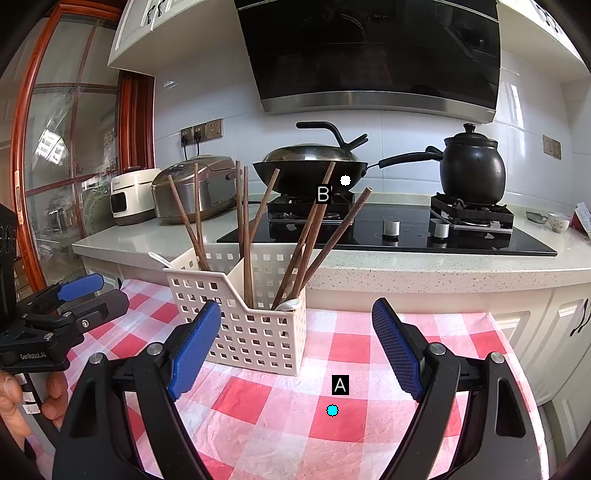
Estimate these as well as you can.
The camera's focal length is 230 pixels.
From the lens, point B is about 50.6 cm away.
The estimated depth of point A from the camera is 19.7 cm.
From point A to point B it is 45.7 cm.
